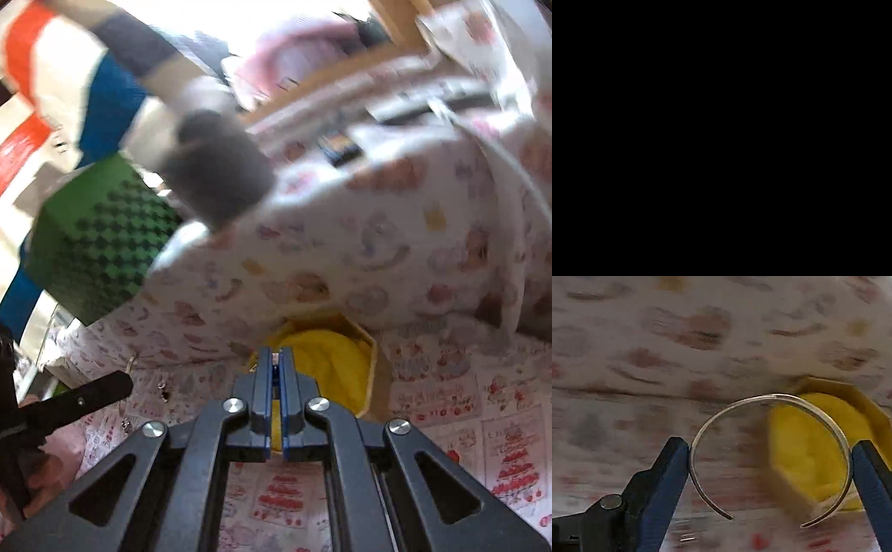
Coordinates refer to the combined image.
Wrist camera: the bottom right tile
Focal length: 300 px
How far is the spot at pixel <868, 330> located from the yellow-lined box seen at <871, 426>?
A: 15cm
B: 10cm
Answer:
B
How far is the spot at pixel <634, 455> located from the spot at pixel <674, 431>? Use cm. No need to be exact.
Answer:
4cm.
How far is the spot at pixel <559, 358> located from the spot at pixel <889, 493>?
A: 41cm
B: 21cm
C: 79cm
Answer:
B
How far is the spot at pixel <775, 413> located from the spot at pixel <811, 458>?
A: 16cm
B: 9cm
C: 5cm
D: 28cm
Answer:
C
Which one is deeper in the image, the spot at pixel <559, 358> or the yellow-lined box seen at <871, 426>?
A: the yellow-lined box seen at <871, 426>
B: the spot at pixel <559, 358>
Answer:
A
